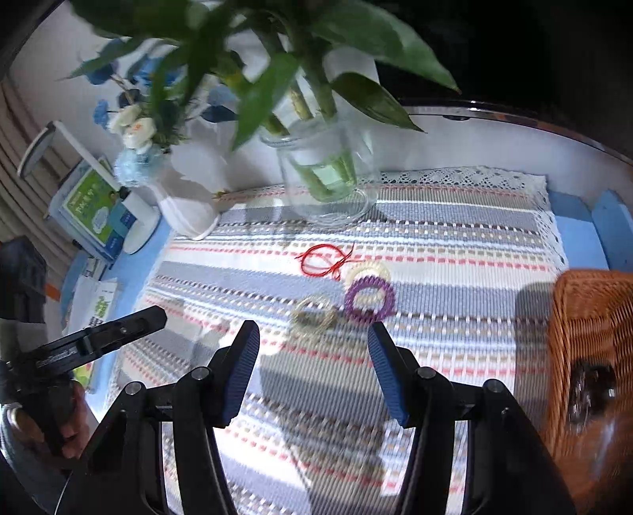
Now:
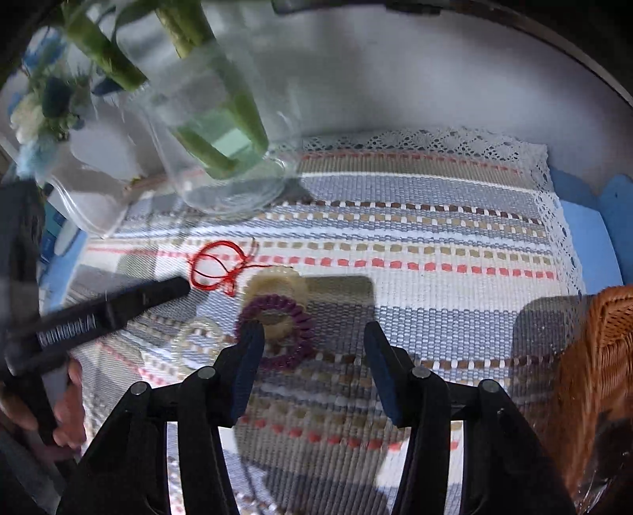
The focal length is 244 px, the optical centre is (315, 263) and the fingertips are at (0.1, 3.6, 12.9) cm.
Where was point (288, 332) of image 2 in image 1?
[379, 300]
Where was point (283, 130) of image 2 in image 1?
[361, 168]
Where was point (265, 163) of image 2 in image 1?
[353, 192]
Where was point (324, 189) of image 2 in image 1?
[393, 212]
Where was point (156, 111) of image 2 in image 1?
[292, 153]
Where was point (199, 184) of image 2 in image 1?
[306, 203]
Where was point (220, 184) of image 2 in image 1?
[321, 204]
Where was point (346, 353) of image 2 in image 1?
[414, 312]
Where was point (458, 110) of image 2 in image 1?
[481, 155]
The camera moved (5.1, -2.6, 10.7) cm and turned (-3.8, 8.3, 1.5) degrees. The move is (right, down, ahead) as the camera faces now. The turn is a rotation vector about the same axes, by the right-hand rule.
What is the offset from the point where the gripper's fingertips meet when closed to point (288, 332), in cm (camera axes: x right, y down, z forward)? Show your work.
Match in image 1: (379, 300)
Lens distortion: small
Without the rotation = (379, 300) rotated by (3.8, -8.3, -1.5) degrees = (343, 282)
Shift in x = 343 - 288 = 55 px
Pixels from centre = 343 - 315 = 28 px
Depth = (focal length * move right - pixels from centre * move ahead) / shift = (244 * 5.1 - 28 * 10.7) / 55 = (1244.4 - 299.6) / 55 = 944.8 / 55 = 17.2 cm
Right of the camera: about -2.0 cm
Down from the camera: about 5.0 cm
Offset = (right, down, depth) - fingertips = (-2.0, 5.0, 17.2) - (0.1, 3.6, 12.9) = (-2.1, 1.4, 4.3) cm
Would the fingertips close on that exact spot? no
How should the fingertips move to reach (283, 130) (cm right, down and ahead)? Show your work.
Match in image 1: (361, 168)
Lens distortion: too large to triangulate
Depth: about 22.2 cm
Right of the camera: about -3.3 cm
Down from the camera: about -13.6 cm
Offset = (right, down, depth) - fingertips = (-3.3, -13.6, 22.2) - (0.1, 3.6, 12.9) = (-3.4, -17.2, 9.3) cm
Would the fingertips close on that exact spot? no
